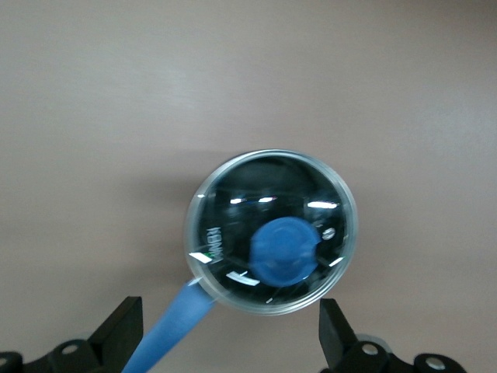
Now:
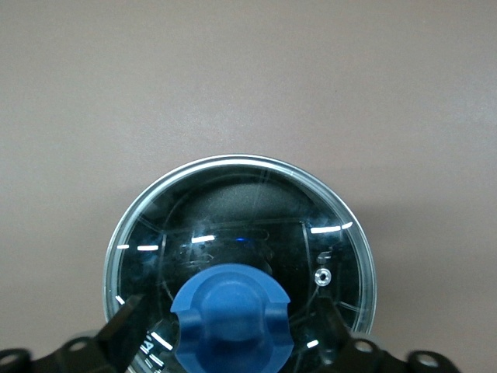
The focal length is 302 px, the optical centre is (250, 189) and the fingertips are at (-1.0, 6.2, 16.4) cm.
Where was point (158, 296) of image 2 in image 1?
[225, 230]
